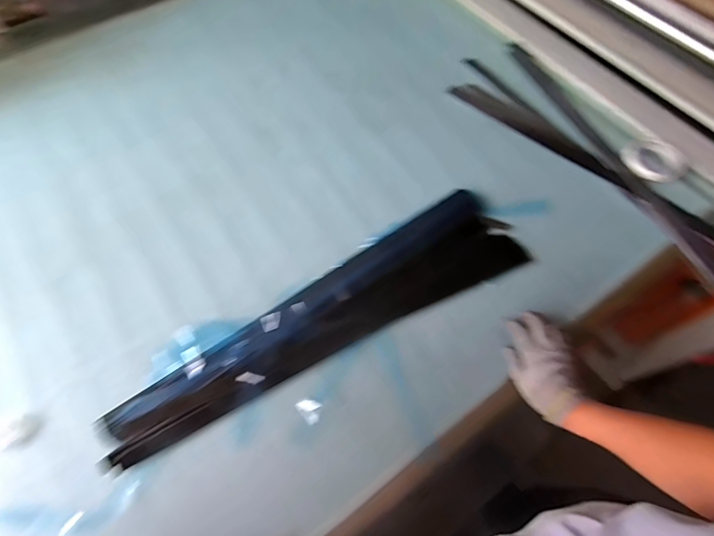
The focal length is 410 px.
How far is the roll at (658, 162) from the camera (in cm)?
79.3
